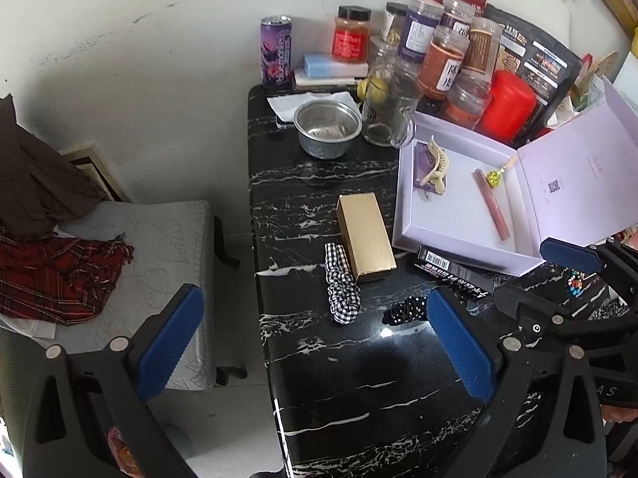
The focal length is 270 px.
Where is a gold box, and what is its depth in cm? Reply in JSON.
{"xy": [363, 234], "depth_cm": 29.5}
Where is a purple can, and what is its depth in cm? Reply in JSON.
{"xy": [275, 29], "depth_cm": 38.3}
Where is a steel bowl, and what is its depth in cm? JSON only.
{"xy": [327, 124], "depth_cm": 42.5}
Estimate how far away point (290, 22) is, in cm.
39.1
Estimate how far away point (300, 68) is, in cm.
49.9
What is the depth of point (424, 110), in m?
0.400
